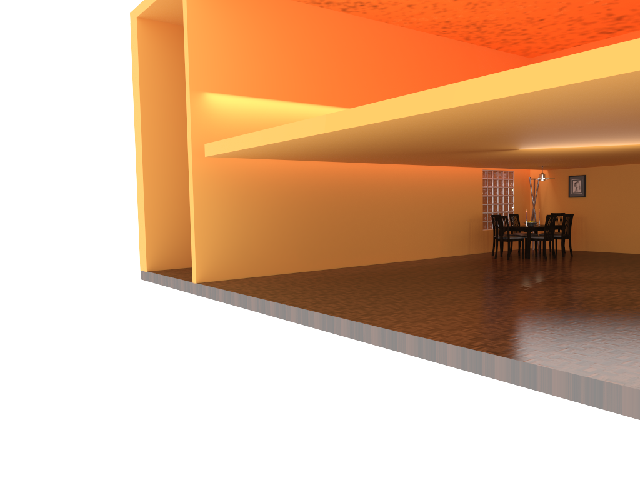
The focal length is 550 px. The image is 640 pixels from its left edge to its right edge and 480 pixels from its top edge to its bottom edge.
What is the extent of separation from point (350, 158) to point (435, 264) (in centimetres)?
266

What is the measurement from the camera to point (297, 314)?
569 cm

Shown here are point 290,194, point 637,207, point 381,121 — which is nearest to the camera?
point 381,121

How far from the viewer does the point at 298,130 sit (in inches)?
217

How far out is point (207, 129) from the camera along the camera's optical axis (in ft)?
25.4

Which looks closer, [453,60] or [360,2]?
[360,2]

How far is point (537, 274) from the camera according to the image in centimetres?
788

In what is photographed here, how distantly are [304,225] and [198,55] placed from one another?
9.67ft

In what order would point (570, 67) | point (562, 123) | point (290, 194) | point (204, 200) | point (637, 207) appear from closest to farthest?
point (570, 67) < point (562, 123) < point (204, 200) < point (290, 194) < point (637, 207)

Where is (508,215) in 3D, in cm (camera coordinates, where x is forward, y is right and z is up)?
(1194, 406, 53)

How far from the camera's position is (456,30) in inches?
400

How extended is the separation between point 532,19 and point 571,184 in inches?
144

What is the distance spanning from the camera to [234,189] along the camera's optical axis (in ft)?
26.3

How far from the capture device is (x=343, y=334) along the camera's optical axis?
5099 millimetres

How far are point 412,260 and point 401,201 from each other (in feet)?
3.67

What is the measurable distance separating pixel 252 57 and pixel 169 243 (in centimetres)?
349

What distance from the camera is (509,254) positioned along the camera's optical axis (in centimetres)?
998

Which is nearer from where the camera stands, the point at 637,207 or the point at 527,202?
the point at 637,207

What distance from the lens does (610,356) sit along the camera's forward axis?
3.67m

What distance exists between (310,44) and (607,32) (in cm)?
589

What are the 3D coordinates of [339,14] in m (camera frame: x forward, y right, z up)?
(9.03, 0.32, 3.68)

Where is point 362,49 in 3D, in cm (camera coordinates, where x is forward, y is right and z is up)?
(934, 71, 321)

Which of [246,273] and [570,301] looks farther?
[246,273]
